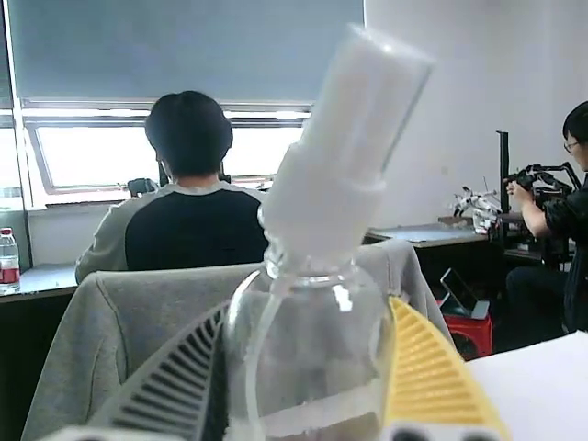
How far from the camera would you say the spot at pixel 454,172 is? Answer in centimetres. 292.4
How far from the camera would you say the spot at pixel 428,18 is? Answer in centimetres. 276.5
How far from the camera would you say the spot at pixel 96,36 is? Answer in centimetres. 210.1
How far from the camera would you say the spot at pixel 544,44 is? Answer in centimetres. 293.0
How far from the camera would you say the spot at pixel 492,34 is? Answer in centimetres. 288.2
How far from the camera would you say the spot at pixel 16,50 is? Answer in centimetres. 199.3
